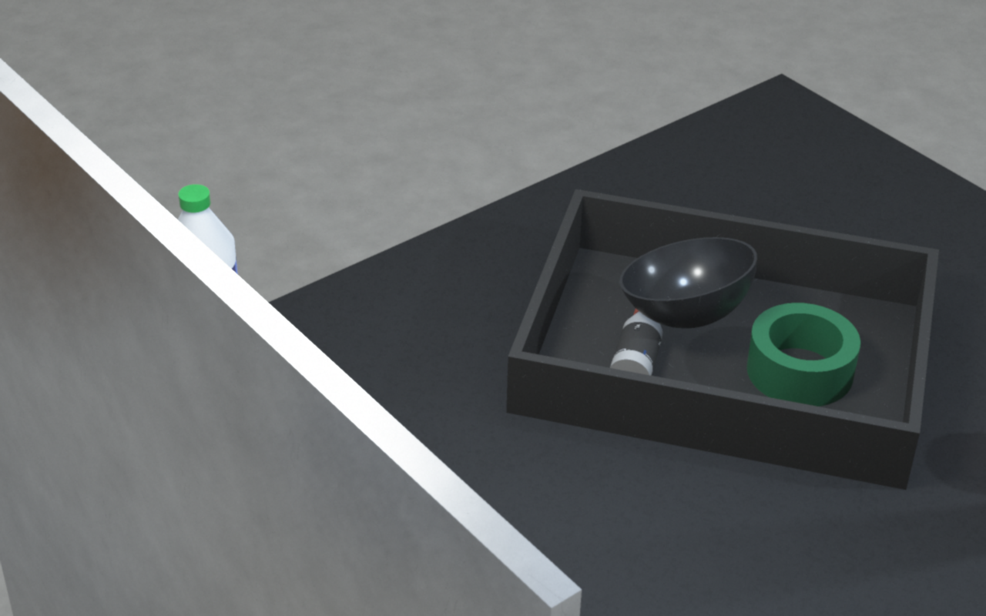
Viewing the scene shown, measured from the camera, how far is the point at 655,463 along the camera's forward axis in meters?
1.68

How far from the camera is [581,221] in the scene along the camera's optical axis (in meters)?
1.92

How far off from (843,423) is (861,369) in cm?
17.9

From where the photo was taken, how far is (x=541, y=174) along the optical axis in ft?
11.85

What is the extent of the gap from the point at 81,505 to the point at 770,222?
2.654 ft

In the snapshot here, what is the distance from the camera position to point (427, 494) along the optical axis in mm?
917

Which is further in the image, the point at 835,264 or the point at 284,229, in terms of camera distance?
the point at 284,229

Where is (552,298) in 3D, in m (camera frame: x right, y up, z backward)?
(0.064, 0.010, -1.819)

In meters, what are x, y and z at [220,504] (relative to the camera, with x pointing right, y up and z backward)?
(-0.189, -0.137, -1.189)

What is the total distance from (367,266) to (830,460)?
1.862ft

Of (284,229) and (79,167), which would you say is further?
(284,229)

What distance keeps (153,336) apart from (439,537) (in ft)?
1.08

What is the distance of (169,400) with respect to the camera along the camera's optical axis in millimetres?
1191

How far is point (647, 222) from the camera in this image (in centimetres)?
189.8

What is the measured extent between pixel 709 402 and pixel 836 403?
171mm

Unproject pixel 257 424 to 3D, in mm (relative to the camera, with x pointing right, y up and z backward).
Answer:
(-148, -73, -1075)

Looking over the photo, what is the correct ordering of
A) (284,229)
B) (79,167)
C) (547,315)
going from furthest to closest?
(284,229) > (547,315) > (79,167)

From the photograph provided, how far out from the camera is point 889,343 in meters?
1.82

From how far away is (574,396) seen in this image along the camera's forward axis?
169.1cm

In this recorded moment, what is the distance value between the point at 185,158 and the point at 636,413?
2.15 metres

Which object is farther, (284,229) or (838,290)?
(284,229)

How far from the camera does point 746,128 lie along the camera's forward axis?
2152 millimetres

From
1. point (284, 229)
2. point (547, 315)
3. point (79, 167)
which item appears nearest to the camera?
point (79, 167)
